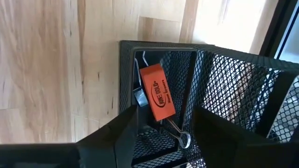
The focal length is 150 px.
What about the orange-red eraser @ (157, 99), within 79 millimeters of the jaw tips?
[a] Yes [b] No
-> a
